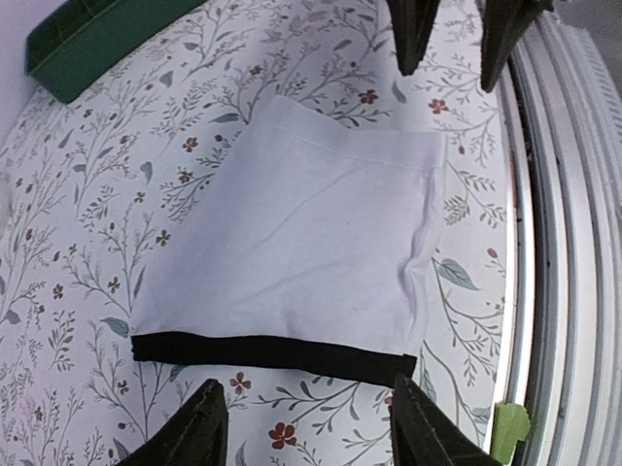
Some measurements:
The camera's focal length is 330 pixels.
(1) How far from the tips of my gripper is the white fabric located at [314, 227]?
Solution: About 14.7 centimeters
